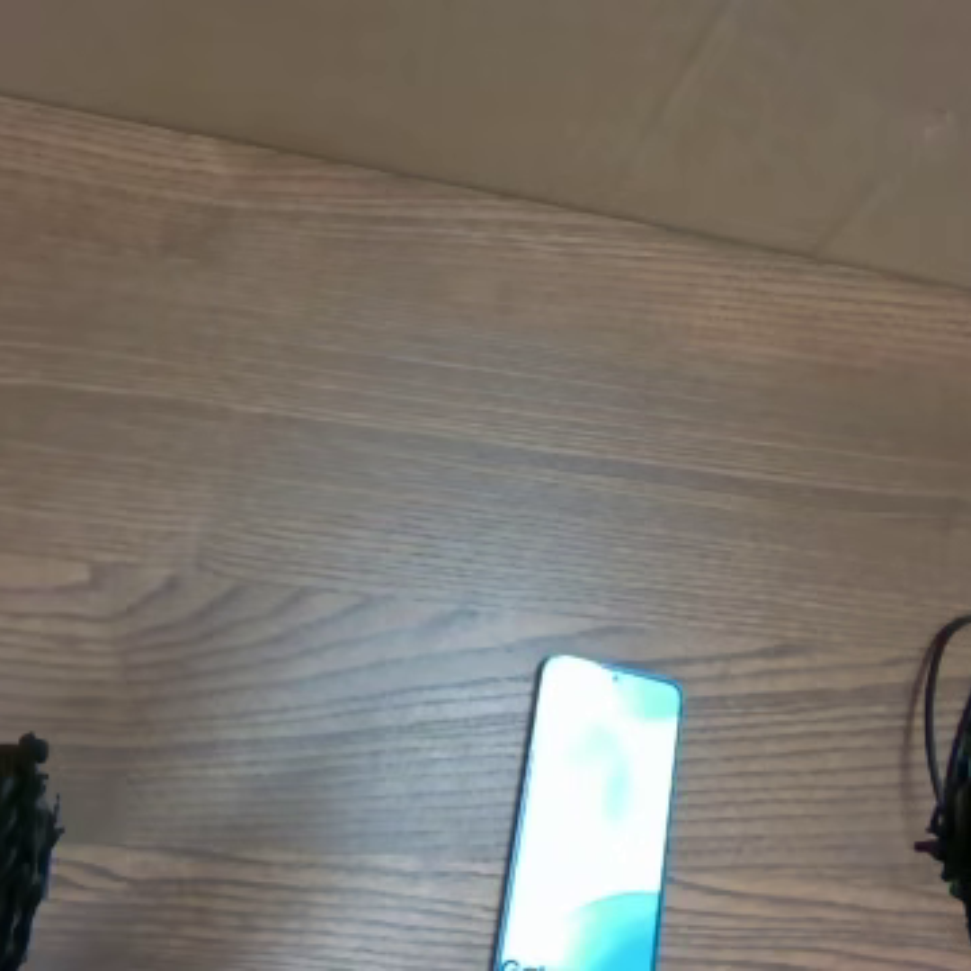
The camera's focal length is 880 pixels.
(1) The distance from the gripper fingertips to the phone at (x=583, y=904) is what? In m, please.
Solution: Approximately 0.355 meters.
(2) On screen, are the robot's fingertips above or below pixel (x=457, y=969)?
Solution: Above.
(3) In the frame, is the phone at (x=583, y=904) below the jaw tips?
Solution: Yes.
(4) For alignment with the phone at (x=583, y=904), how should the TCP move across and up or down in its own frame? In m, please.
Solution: 0.051 meters right and 0.282 meters down.
